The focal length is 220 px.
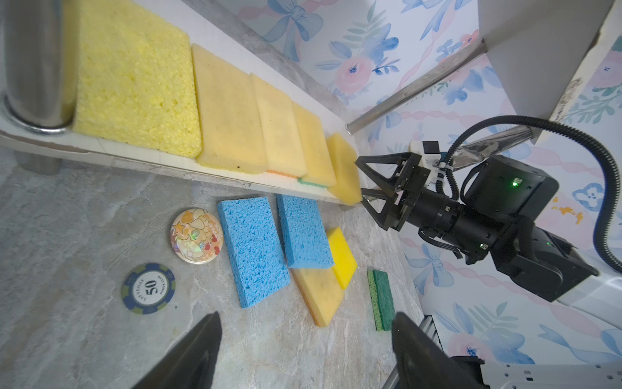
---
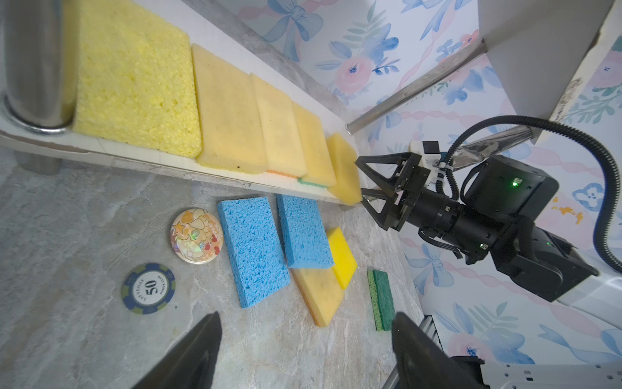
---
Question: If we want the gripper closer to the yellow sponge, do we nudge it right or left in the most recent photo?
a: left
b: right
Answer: a

